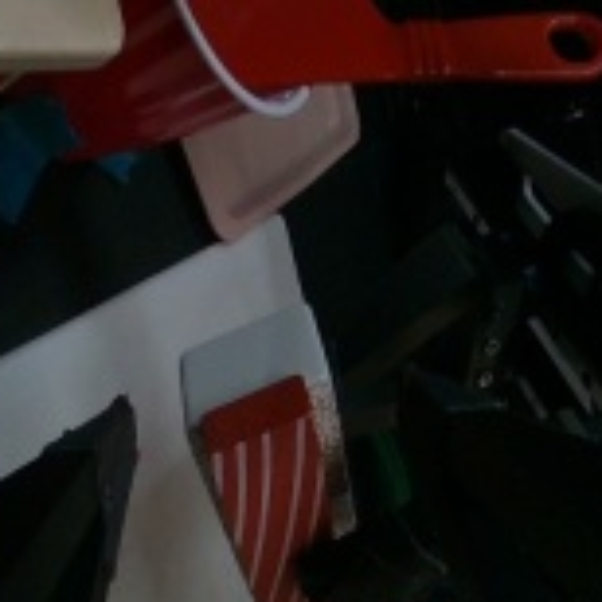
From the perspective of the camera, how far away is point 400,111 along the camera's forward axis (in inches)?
20.69

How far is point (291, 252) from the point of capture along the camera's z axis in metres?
0.369

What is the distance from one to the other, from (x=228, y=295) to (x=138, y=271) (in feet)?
0.194

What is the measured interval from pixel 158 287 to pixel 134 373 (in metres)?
0.034

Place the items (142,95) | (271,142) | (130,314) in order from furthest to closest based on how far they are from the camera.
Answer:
(271,142) → (130,314) → (142,95)

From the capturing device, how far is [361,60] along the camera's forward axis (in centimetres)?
20.5

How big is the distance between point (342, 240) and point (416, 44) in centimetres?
21.4

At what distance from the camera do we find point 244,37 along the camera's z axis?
0.199m

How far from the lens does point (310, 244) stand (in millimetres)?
391

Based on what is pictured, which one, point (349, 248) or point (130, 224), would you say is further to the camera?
point (349, 248)

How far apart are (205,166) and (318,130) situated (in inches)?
4.78

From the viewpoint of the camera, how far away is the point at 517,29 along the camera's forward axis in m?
0.218

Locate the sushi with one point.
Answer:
(263,482)

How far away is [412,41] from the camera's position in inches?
8.34

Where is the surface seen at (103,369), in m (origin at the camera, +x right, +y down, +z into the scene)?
(-0.082, 0.021, 0.249)

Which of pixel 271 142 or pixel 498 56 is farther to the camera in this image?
pixel 271 142

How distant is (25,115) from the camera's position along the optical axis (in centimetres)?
21.8

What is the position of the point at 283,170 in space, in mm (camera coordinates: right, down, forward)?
(-11, -59, 370)

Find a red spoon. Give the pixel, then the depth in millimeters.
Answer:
(439, 44), 213 millimeters
